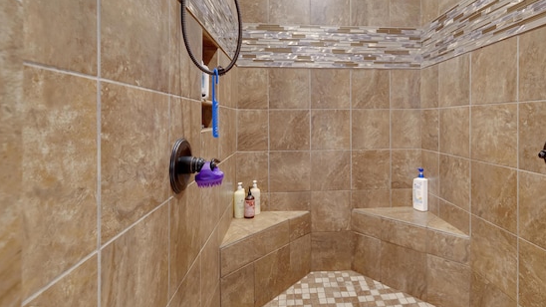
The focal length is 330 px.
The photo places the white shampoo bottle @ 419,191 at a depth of one hundred seventy-two centimetres.
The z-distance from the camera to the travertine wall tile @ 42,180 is fifty-two centimetres.
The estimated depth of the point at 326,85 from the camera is one hundred seventy-six centimetres.
